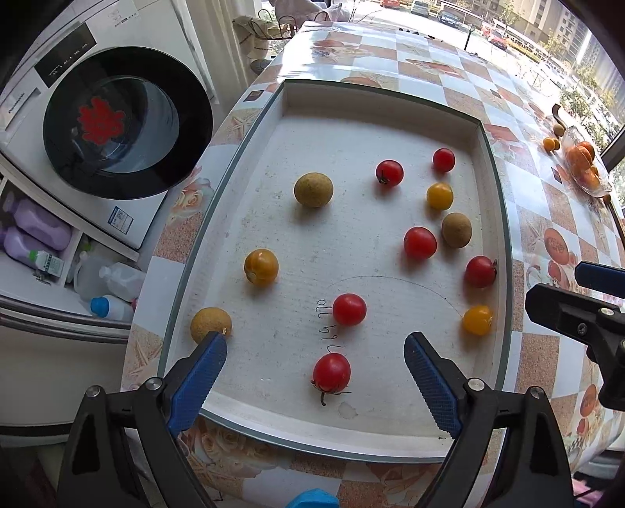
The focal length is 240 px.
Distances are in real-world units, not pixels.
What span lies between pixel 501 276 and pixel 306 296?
0.457 ft

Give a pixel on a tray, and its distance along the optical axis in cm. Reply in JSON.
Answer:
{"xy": [500, 220], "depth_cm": 14.1}

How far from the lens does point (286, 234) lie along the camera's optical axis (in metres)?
0.172

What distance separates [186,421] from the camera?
0.061 metres

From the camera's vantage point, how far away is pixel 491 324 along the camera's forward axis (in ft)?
0.430

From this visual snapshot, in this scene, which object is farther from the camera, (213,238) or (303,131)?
(303,131)

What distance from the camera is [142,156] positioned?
533mm

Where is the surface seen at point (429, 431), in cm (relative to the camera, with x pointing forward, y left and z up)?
(12.6, -8.0, -11.5)

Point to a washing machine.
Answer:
(117, 129)

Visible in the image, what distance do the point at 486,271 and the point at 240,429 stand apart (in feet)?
0.609

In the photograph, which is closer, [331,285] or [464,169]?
[331,285]

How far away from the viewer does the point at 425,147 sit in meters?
0.194

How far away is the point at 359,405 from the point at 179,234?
0.634 ft

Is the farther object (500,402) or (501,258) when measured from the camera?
(501,258)

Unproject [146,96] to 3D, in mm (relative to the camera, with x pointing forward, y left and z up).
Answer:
(493, 556, 564)

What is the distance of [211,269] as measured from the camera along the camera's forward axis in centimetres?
16.2

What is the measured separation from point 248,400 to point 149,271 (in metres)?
0.137

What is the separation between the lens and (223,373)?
145 mm

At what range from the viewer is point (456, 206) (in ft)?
0.571
